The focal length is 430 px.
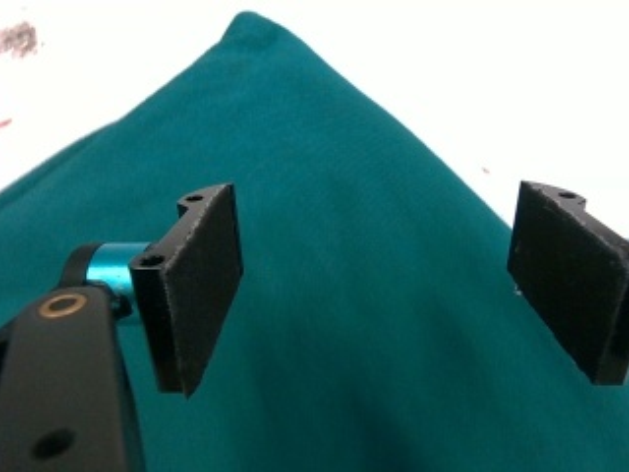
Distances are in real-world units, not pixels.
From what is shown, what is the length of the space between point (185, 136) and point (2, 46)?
12.3 centimetres

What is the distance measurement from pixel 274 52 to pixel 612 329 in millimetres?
164

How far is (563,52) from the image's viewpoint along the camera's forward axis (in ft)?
0.577

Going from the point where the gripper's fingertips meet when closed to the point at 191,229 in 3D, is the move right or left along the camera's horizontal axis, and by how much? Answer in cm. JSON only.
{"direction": "left", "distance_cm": 4.1}

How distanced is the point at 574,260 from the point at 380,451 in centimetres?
7.1

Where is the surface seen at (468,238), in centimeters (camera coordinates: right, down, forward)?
(5.0, 0.1, 13.6)

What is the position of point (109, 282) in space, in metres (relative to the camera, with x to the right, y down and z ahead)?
(-0.038, 0.009, 0.082)

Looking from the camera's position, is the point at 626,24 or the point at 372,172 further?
the point at 626,24

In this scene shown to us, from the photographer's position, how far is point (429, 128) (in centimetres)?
16.5

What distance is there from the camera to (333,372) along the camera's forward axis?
0.409ft

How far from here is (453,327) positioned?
0.410 feet

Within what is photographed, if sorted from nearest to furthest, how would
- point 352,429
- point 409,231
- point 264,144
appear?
1. point 352,429
2. point 409,231
3. point 264,144

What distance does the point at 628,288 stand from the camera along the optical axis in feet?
0.236

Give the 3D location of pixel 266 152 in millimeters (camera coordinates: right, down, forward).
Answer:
(-18, -32, 163)

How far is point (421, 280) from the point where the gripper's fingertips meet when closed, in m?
0.028

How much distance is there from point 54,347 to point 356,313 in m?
0.085

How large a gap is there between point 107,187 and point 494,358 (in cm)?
14.8

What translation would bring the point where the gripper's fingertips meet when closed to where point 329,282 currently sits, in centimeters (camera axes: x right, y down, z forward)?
(-1.1, 0.6, 2.6)

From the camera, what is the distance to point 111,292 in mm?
81

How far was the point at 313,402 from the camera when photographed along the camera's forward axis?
0.121 meters

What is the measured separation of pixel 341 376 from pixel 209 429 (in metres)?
0.040

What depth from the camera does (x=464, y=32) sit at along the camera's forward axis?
7.38 inches

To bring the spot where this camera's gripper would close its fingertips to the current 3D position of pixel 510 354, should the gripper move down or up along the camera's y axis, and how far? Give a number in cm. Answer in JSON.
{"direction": "down", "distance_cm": 2.6}

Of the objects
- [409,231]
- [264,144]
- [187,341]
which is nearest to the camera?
[187,341]

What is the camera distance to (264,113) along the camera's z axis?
0.172 metres

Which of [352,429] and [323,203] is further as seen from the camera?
[323,203]

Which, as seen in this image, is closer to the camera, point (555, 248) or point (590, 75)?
point (555, 248)
